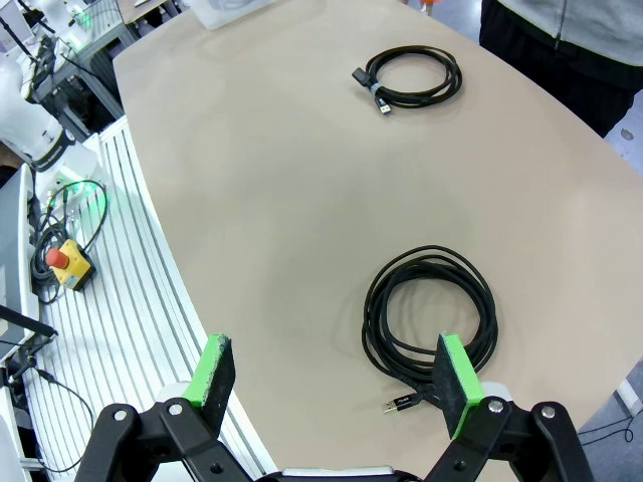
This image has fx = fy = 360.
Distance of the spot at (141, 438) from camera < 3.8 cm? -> nope
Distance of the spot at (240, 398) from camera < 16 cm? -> nope
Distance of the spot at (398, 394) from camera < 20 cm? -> nope
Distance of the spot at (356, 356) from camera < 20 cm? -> nope
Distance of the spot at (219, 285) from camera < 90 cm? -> yep
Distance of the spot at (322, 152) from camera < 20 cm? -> nope
